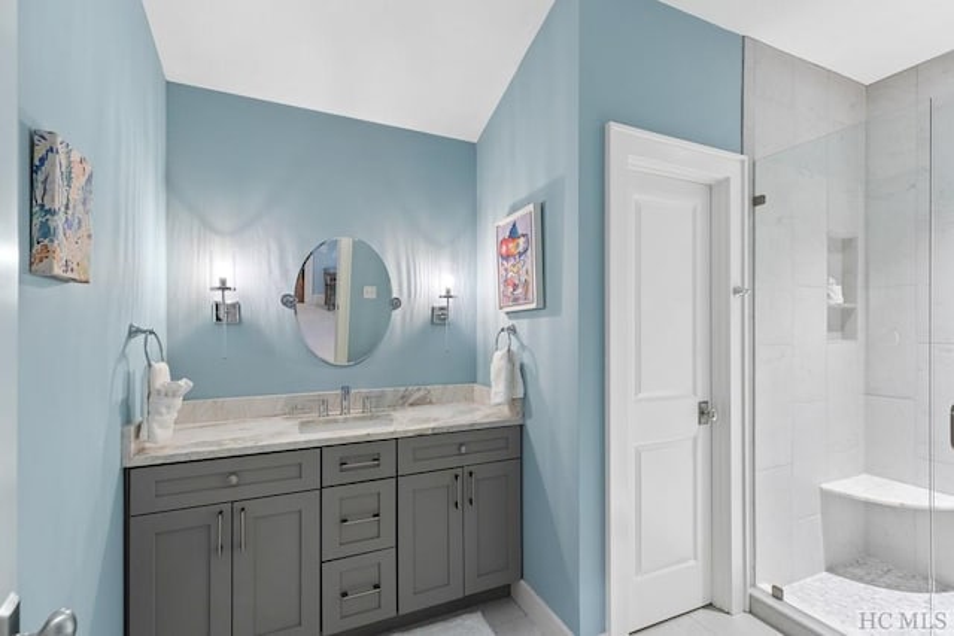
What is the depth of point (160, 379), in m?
1.735
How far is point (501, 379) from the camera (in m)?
2.240
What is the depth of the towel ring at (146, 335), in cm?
166.8
